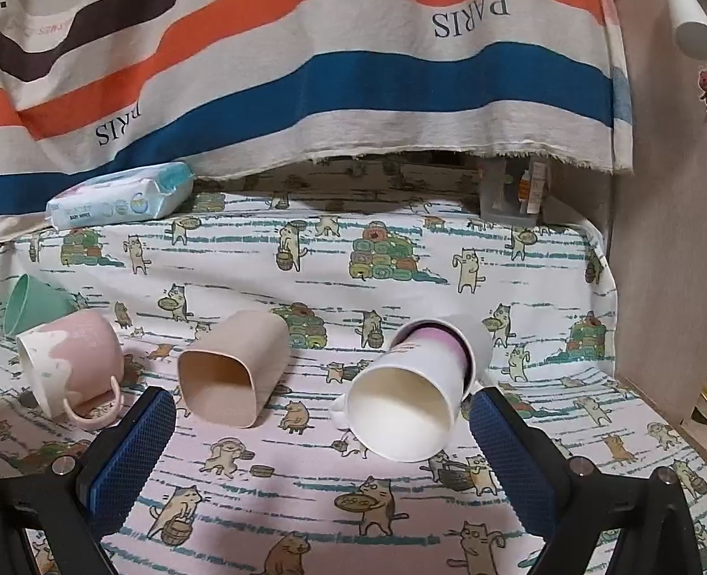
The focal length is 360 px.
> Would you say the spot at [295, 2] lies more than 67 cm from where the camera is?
Nope
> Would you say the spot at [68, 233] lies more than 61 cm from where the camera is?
Nope
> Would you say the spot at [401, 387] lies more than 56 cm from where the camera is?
Nope
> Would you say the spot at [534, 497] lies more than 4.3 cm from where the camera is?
Yep
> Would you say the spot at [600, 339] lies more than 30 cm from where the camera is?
Yep
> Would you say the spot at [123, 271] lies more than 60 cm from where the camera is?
Nope
